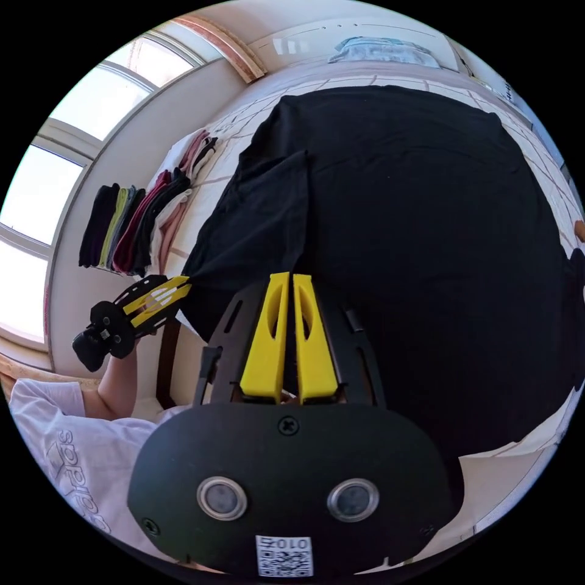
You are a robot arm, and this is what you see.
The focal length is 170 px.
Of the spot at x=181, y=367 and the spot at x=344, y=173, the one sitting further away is the spot at x=181, y=367.
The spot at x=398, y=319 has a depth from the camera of 0.149 m.
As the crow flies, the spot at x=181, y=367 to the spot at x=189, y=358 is 0.212 m.
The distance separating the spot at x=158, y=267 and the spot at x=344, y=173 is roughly 0.509 m.
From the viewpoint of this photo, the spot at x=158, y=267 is 0.399 m away.
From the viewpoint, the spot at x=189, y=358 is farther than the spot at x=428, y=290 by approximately 1.272 m.
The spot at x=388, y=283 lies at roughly 0.158 m from the camera.
